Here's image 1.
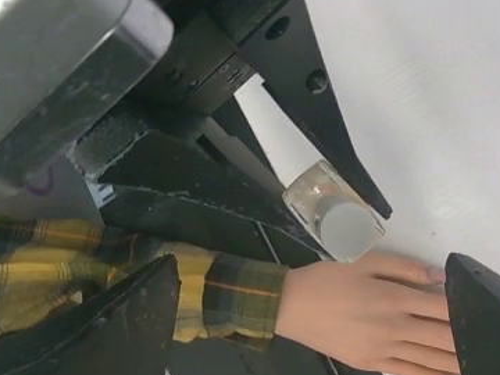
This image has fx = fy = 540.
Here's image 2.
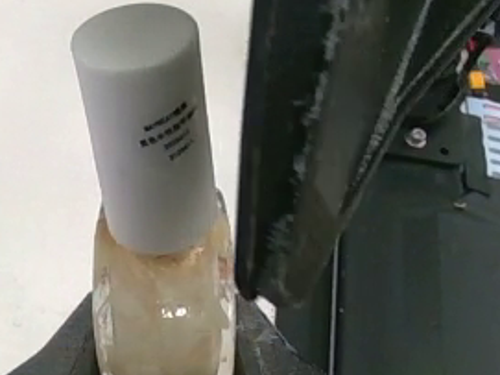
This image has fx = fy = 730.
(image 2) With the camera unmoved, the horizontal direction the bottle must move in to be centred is right.
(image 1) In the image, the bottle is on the right.
